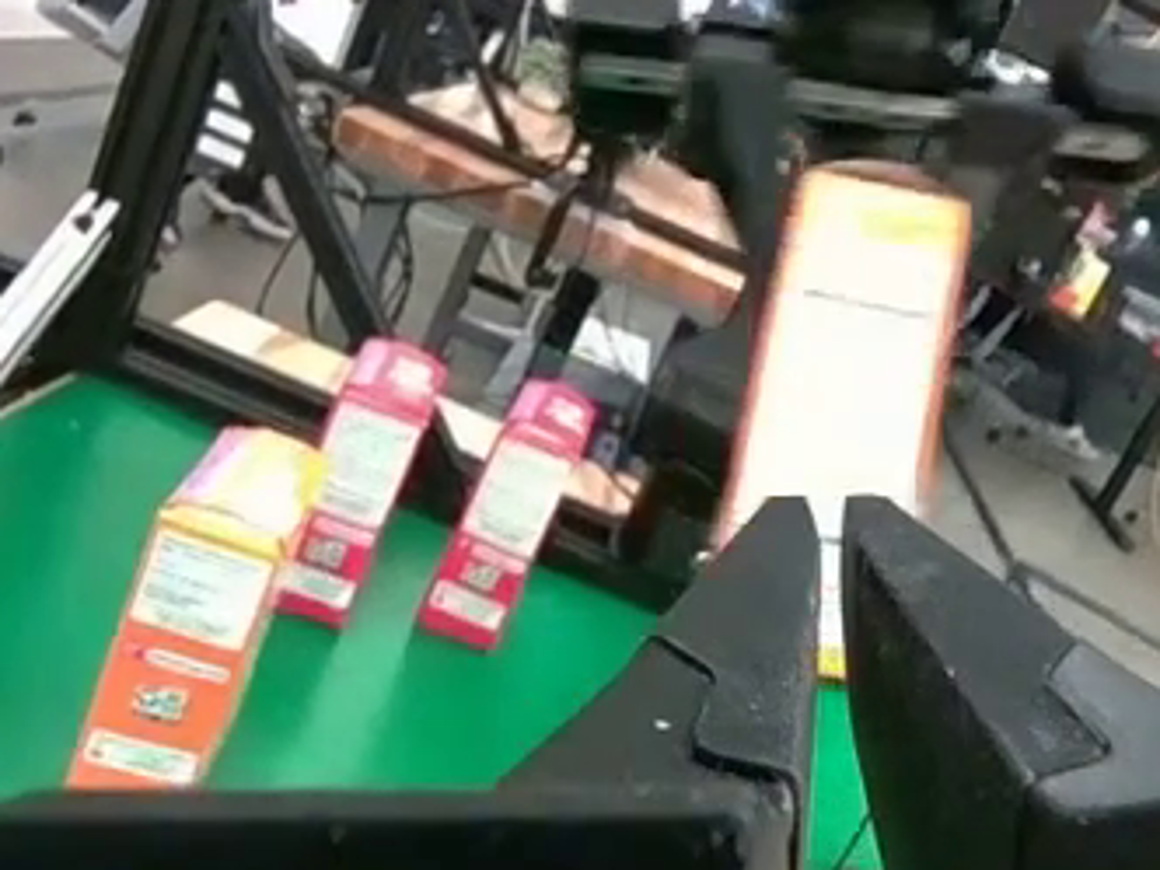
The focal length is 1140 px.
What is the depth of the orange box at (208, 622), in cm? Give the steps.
Actual size: about 4.3 cm
Edges: (132, 595), (260, 641)
Size in the image = sqrt((260 - 132)^2 + (641 - 595)^2) = 136 px
Distance = focal length * actual size / size in the image = 1140 * 4.3 / 136 = 36.0 cm
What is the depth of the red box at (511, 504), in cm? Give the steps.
Actual size: about 13.7 cm
Edges: (454, 636), (564, 387)
Size in the image = sqrt((564 - 454)^2 + (636 - 387)^2) = 272 px
Distance = focal length * actual size / size in the image = 1140 * 13.7 / 272 = 57.4 cm
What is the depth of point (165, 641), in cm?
37.4
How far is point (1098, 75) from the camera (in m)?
0.32
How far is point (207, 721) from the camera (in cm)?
38.8
